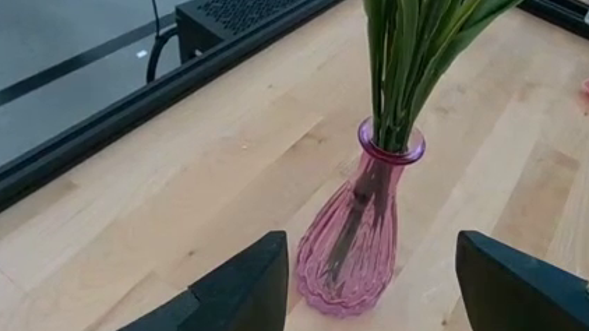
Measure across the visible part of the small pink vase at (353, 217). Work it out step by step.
True size ≈ 5.0 cm
Edges: (321, 209), (397, 228)
Size in pixels = sqrt((397 - 321)^2 + (228 - 209)^2) = 78 px
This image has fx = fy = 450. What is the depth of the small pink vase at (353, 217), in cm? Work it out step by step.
Distance = focal length * true size / size in pixels = 450 * 5.0 / 78 = 28.8 cm
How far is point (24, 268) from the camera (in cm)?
30.7
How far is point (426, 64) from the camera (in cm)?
19.5
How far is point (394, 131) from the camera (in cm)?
22.0
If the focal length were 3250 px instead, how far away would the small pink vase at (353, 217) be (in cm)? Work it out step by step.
Distance = focal length * true size / size in pixels = 3250 * 5.0 / 78 = 208.3 cm
